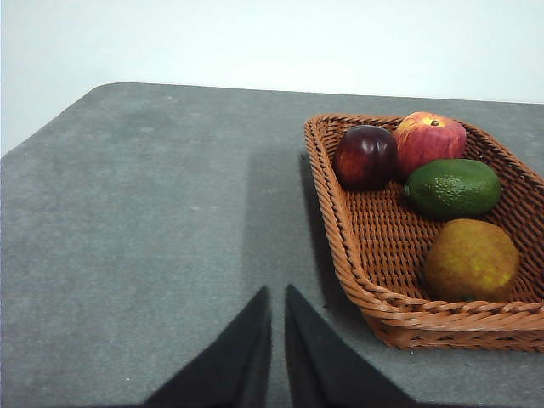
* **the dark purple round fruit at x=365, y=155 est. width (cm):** 6.1
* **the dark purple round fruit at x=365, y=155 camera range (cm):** 36.5
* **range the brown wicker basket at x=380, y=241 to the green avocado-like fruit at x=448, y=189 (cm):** 7.5
